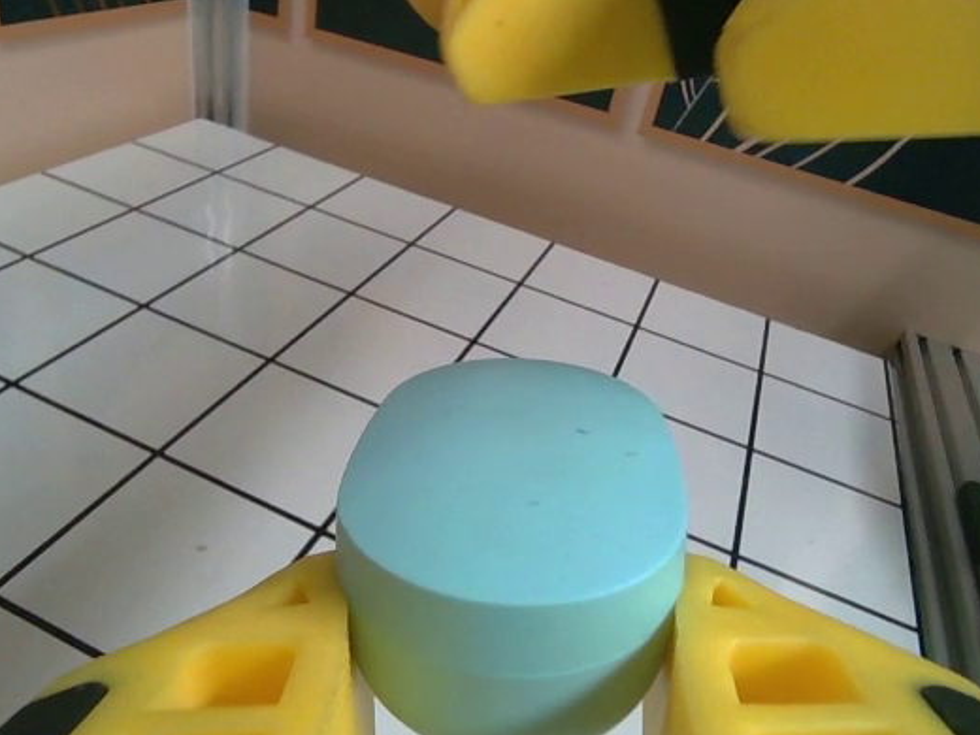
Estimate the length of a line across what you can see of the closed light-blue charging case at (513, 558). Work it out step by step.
Physical size ≈ 3.5 cm
Endpoints: (340, 558), (685, 558)
Size in the image = 685 − 340 = 345 px
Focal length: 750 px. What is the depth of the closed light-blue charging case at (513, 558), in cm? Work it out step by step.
Distance = focal length × physical size / size in the image = 750 × 3.5 / 345 = 7.6 cm
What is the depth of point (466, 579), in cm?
6.8
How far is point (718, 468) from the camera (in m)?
0.467
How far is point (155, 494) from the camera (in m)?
0.370
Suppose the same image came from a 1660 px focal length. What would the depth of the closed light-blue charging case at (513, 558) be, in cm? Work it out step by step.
Distance = focal length × physical size / size in the image = 1660 × 3.5 / 345 = 16.8 cm
